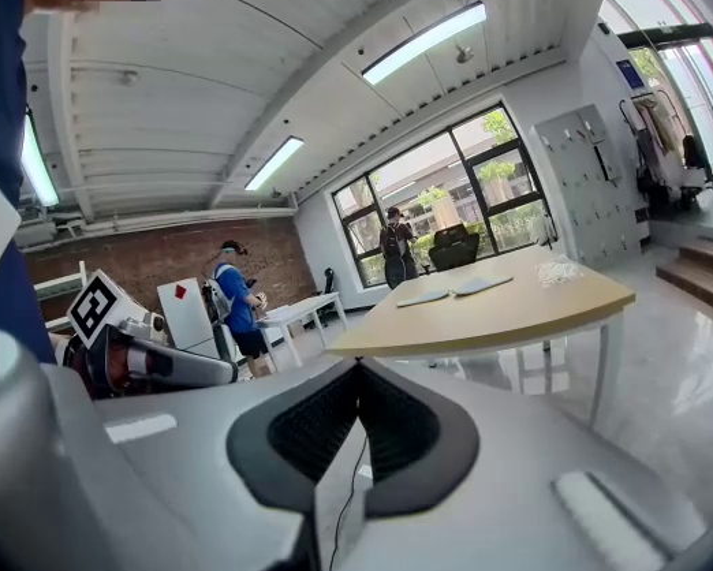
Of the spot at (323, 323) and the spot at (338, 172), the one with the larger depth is the spot at (323, 323).
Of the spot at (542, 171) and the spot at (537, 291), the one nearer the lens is the spot at (537, 291).
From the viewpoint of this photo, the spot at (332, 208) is 12.8ft away.
